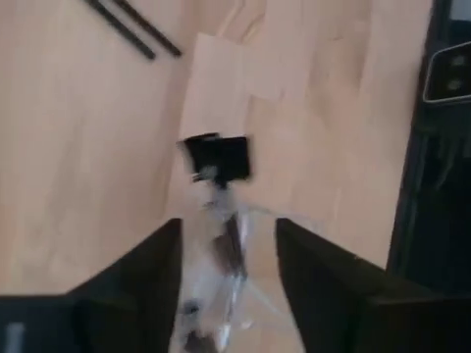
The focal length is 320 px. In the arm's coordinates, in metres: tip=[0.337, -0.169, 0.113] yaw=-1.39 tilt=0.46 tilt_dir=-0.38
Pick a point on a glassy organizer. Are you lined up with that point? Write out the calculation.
Glassy organizer: at (224, 255)
Spot straight below the gripper: (174, 213)
Offset right in the picture ~ 0.037 m
Offset up in the picture ~ -0.031 m
Picture right, in the arm's axes = (cos(yaw), sin(yaw)) = (cos(-1.39), sin(-1.39)) = (0.180, -0.984)
Picture up, in the arm's axes = (-sin(yaw), cos(yaw)) = (0.984, 0.180)
Move = offset right * picture right + offset up * picture up = 0.037 * (0.180, -0.984) + (-0.031) * (0.984, 0.180) = (-0.024, -0.042) m
Goal = tip + move = (0.337, -0.169) + (-0.024, -0.042) = (0.313, -0.211) m
Distance to move = sqrt((-0.024)**2 + (-0.042)**2) = 0.048 m
Lined up (within 0.02 m)? 0.048 >= 0.02, so no
